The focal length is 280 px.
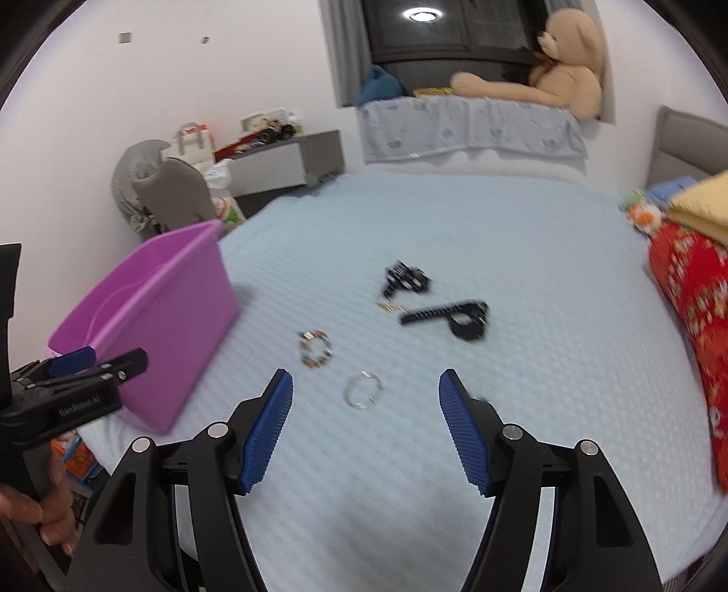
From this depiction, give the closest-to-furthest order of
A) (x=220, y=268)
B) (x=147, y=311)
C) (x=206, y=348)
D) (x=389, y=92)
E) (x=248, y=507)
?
(x=248, y=507) < (x=147, y=311) < (x=206, y=348) < (x=220, y=268) < (x=389, y=92)

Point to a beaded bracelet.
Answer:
(315, 349)

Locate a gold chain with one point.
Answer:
(391, 307)

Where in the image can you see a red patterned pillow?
(696, 310)

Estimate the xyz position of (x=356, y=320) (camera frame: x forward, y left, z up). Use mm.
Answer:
(459, 14, -15)

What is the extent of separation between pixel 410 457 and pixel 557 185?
1.333 metres

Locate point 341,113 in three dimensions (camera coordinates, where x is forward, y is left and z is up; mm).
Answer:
(1171, 127, 1013)

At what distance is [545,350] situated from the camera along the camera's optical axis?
0.349 m

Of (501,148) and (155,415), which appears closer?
(155,415)

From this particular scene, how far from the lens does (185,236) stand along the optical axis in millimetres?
457

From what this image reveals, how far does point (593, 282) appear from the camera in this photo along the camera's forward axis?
0.451m

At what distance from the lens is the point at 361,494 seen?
9.55 inches

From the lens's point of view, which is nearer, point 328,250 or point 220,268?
point 220,268

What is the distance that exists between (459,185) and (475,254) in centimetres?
57.9

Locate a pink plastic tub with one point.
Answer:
(173, 314)

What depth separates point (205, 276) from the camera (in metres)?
0.404

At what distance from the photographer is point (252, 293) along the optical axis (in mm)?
569

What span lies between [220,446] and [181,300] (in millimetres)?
363

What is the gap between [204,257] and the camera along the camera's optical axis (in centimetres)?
39.4

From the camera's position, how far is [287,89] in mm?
1117

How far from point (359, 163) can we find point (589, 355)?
54.05 inches

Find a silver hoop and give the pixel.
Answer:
[363, 390]

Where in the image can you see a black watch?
(455, 315)
